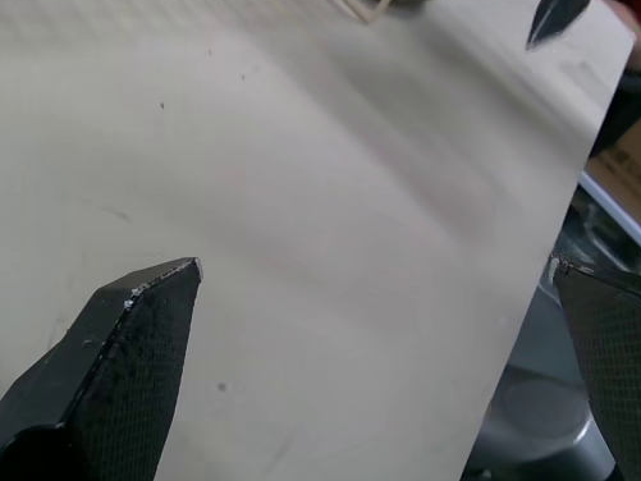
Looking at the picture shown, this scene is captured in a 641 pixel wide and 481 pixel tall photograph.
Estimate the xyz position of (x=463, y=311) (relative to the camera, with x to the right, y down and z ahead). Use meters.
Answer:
(0.056, 0.028, 0.198)

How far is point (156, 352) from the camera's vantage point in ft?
0.259

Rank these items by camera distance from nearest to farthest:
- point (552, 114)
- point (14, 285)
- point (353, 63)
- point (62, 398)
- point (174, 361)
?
point (62, 398) → point (174, 361) → point (14, 285) → point (353, 63) → point (552, 114)

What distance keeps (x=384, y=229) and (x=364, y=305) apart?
39 millimetres

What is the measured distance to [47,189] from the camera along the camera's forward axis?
0.138 m

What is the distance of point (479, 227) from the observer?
0.233 meters

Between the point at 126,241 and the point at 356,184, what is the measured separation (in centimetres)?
9.7

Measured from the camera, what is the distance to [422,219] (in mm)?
215

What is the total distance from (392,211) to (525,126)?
164 millimetres

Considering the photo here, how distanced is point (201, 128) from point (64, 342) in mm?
124

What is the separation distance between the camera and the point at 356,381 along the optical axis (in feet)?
0.510

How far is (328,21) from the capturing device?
26.6 cm

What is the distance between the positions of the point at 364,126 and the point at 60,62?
0.124 m

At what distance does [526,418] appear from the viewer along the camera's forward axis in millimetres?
348

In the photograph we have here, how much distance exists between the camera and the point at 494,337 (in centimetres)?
19.9

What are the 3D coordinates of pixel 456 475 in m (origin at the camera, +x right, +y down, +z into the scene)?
(0.042, 0.073, 0.156)

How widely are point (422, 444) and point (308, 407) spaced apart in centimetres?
4.1

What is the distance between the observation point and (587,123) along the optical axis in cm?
38.2

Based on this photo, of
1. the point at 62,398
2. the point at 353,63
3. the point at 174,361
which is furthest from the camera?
the point at 353,63

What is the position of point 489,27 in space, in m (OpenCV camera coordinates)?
(0.130, -0.164, 0.383)

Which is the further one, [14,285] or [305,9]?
[305,9]

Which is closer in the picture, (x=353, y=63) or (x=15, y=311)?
(x=15, y=311)

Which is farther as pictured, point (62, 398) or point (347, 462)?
point (347, 462)
